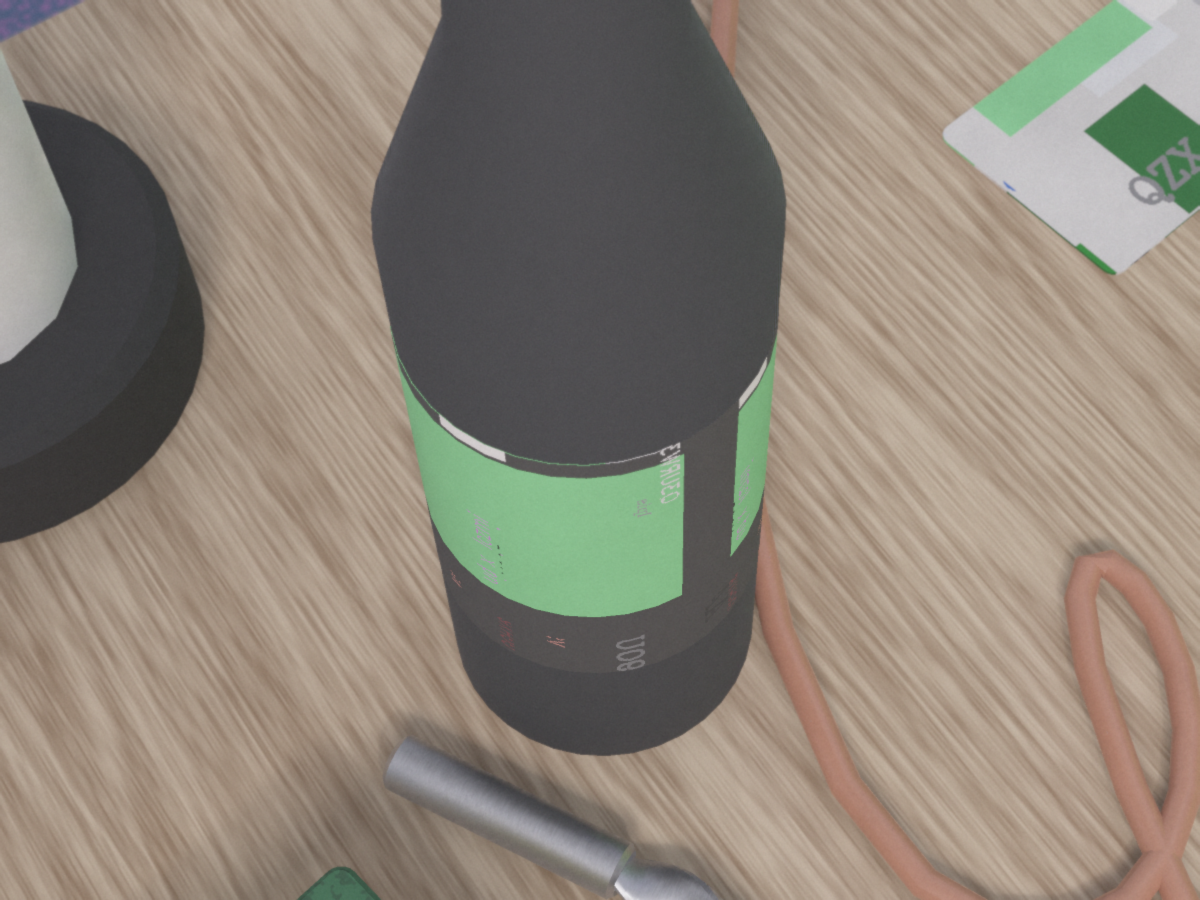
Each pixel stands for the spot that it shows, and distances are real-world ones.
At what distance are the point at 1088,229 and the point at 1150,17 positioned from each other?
0.065m

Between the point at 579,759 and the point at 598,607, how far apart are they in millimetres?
67

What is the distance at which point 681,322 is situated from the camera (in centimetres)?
28.3

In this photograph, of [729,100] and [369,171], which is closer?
[729,100]

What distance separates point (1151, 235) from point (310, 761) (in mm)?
216

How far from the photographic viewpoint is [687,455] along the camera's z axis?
1.020 ft

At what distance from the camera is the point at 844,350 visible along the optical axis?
0.450m

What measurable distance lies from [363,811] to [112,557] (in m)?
0.078

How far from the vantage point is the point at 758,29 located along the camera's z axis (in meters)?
0.495

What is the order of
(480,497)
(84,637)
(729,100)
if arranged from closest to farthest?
(729,100) < (480,497) < (84,637)

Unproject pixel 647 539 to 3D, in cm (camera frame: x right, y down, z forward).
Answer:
(0.7, 1.4, 32.9)

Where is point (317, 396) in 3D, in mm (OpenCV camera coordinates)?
(-61, -12, 447)

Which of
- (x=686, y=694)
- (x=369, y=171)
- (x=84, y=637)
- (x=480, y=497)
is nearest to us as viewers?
(x=480, y=497)

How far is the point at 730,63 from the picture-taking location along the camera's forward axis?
0.483m

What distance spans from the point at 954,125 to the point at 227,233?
168 millimetres

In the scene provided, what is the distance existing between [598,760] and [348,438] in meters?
0.091

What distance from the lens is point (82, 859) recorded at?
0.397 metres

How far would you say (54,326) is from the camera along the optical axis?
1.366 feet

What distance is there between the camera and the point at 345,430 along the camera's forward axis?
44.3 cm

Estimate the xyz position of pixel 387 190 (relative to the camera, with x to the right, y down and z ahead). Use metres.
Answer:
(-0.030, -0.036, 0.291)

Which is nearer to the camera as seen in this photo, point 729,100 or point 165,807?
point 729,100

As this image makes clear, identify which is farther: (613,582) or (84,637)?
(84,637)

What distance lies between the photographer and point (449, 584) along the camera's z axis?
1.235 feet
